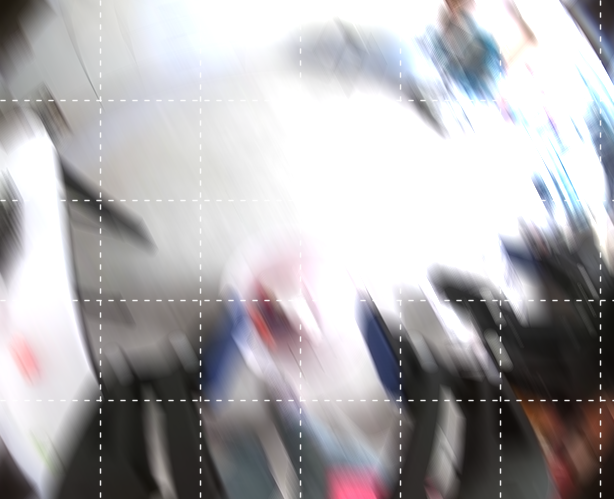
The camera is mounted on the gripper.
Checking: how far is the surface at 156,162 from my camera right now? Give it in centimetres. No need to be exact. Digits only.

101

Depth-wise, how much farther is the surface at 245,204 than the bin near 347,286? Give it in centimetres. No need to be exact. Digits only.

55

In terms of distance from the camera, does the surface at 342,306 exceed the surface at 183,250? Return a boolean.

False

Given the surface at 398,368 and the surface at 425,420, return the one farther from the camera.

surface at 398,368

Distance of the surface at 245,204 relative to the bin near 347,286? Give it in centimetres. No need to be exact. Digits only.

70

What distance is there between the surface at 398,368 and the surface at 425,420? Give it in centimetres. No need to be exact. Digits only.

3

